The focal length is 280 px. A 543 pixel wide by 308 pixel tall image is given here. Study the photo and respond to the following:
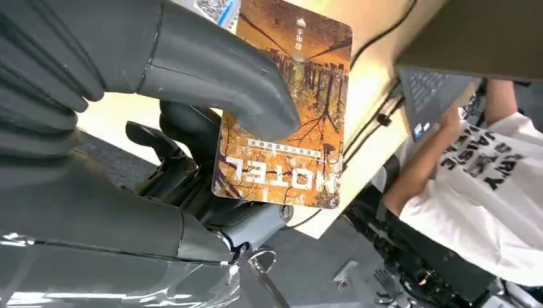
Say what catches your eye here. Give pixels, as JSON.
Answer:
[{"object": "card", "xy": [314, 122]}]

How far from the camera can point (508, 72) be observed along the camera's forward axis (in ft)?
0.982

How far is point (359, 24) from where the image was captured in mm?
358
